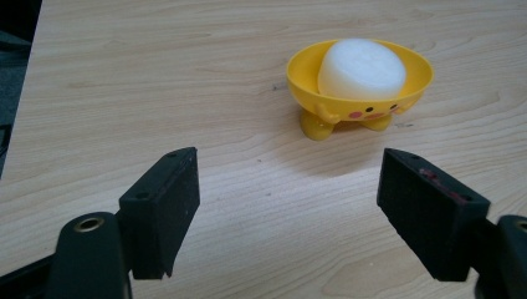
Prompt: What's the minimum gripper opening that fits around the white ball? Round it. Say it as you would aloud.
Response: Six centimetres

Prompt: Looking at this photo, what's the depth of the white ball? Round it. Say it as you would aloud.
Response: Twenty centimetres

